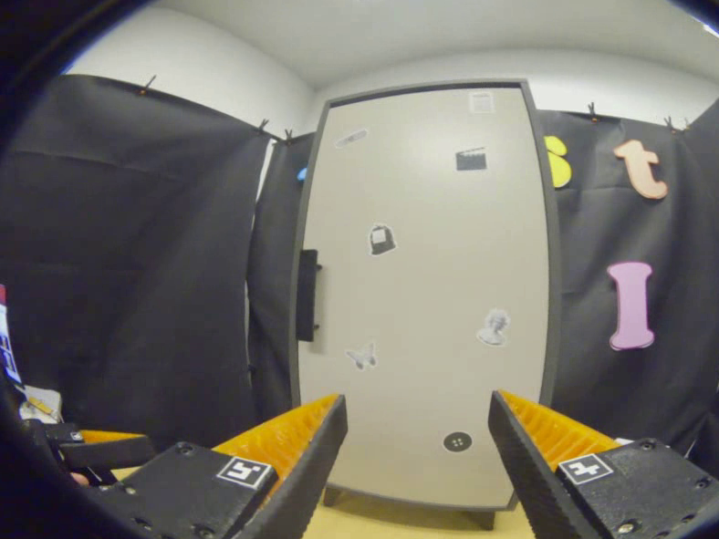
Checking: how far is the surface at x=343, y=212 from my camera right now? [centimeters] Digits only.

45

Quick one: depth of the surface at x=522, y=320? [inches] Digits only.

12

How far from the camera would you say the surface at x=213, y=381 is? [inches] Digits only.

40

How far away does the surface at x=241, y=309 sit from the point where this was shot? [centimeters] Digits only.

122

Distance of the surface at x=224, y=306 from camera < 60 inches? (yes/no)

yes

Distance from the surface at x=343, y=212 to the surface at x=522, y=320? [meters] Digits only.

0.32

